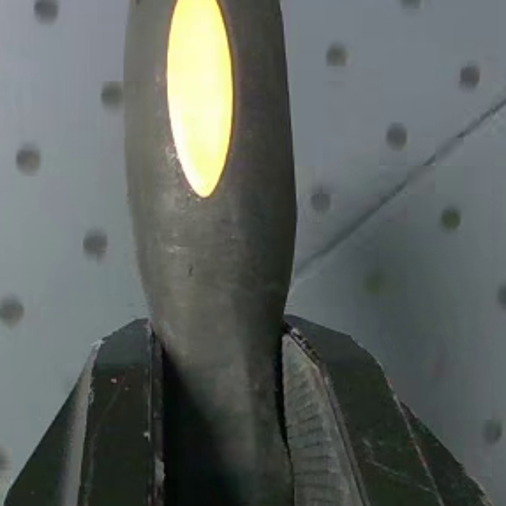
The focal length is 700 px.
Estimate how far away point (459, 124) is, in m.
0.201
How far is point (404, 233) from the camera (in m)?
0.199
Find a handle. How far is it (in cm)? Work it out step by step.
Location: (210, 159)
Edge pixels: (134, 227), (294, 215)
Apparent size = √((294 − 134)² + (227 − 215)²) = 160 px
Actual size ≈ 2.2 cm
Depth = focal length × actual size / apparent size = 700 × 2.2 / 160 = 9.6 cm
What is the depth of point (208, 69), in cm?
9.2
